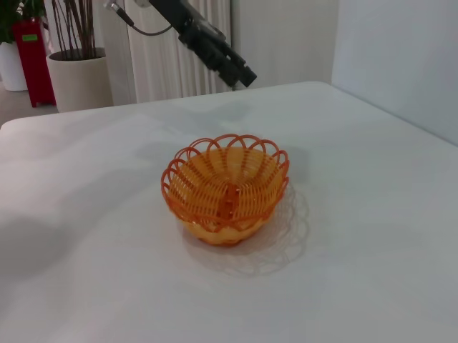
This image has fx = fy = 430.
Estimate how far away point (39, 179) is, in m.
0.532
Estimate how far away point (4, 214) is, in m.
0.462
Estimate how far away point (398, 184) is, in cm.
49.6
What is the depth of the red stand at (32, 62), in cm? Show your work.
Actual span ≈ 48.2 cm
Edges: (25, 20), (40, 102)
Span in the image = √((40 - 25)² + (102 - 20)²) = 83 px
Distance from the camera = focal length × actual span / span in the image = 430 × 48.2 / 83 = 249.7 cm
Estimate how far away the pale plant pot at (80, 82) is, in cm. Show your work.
Actual span ≈ 25.1 cm
Edges: (52, 84), (107, 75)
Span in the image = √((107 - 52)² + (84 - 75)²) = 56 px
Distance from the camera = focal length × actual span / span in the image = 430 × 25.1 / 56 = 192.7 cm
